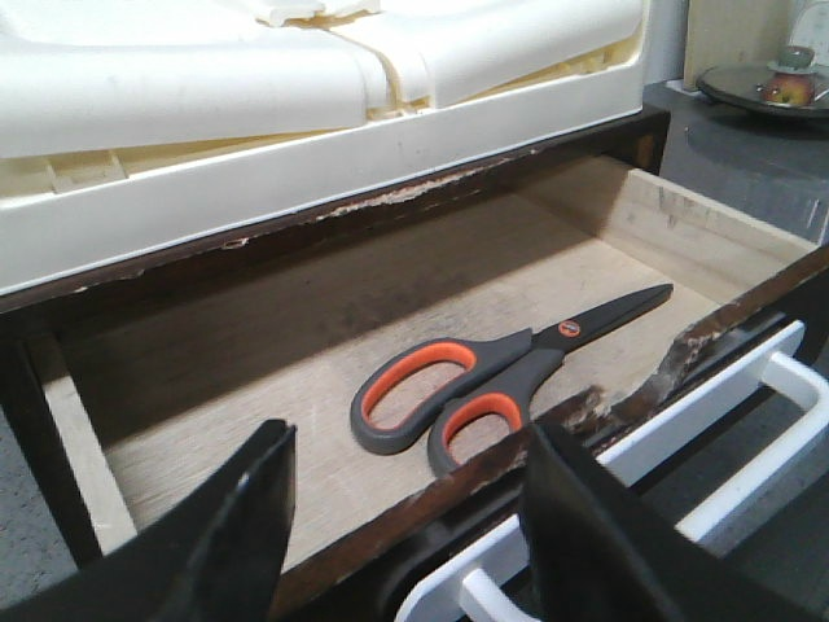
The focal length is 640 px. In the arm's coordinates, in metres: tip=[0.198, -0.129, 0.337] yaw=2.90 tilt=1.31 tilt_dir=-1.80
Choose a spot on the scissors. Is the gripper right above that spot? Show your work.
Scissors: at (505, 369)
Spot straight below the gripper: below the picture
Offset right in the picture ≈ 0.043 m
Offset up in the picture ≈ 0.152 m
Picture right, in the arm's axes = (cos(yaw), sin(yaw)) = (cos(2.90), sin(2.90)) = (-0.971, 0.239)
Picture up, in the arm's axes = (-sin(yaw), cos(yaw)) = (-0.239, -0.971)
Move = offset right × picture right + offset up × picture up = 0.043 × (-0.971, 0.239) + 0.152 × (-0.239, -0.971) = (-0.078, -0.137) m
Goal = tip + move = (0.198, -0.129) + (-0.078, -0.137) = (0.120, -0.266) m
Length of the move = √((-0.078)² + (-0.137)²) = 0.158 m
Lined up (within 0.02 m)? 0.158 ≥ 0.02, so no
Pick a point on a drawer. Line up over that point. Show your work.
Drawer: at (157, 389)
Spot straight below the gripper: below the picture
Offset right in the picture ≈ -0.118 m
Offset up in the picture ≈ 0.138 m
Picture right, in the arm's axes = (cos(yaw), sin(yaw)) = (cos(2.90), sin(2.90)) = (-0.971, 0.239)
Picture up, in the arm's axes = (-sin(yaw), cos(yaw)) = (-0.239, -0.971)
Move = offset right × picture right + offset up × picture up = -0.118 × (-0.971, 0.239) + 0.138 × (-0.239, -0.971) = (0.082, -0.162) m
Goal = tip + move = (0.198, -0.129) + (0.082, -0.162) = (0.280, -0.291) m
Length of the move = √(0.082² + (-0.162)²) = 0.182 m
Lined up before the move (within 0.02 m)? 0.182 ≥ 0.02, so no
